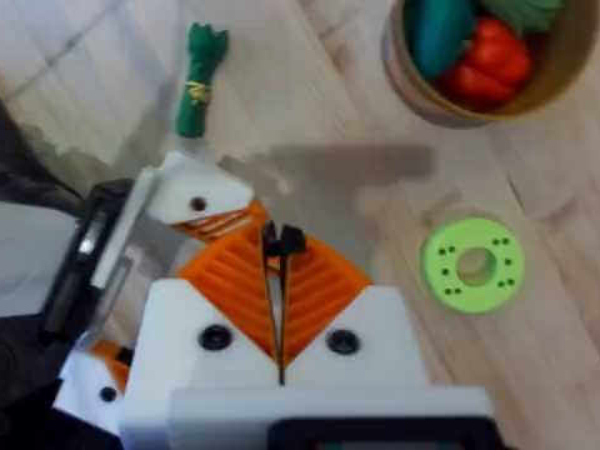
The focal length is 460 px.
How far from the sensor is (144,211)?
9.66 inches

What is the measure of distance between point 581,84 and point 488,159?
0.103 meters

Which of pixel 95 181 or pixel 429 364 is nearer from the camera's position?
pixel 95 181

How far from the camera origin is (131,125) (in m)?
0.420

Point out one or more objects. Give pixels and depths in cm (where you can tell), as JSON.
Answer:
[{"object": "vegetable", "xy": [198, 76], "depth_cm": 39.6}, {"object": "small dark screw", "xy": [284, 244]}]

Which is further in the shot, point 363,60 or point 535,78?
point 363,60

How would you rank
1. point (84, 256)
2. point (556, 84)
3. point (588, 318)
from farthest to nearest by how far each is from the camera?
point (588, 318) > point (556, 84) > point (84, 256)

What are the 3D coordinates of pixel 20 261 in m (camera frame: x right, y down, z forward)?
(-0.138, 0.018, 0.217)

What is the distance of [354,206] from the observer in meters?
0.437

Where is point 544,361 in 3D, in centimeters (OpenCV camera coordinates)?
(23.8, 13.4, 46.4)

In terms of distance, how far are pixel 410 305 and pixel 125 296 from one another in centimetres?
28.1

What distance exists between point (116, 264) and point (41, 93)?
263mm

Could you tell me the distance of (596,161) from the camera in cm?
43.6

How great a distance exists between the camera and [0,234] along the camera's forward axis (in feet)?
0.673

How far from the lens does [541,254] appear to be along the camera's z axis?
1.469 ft

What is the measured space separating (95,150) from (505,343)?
43.8cm

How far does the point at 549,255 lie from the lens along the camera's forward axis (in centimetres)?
44.8

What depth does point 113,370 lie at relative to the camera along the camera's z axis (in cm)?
26.9
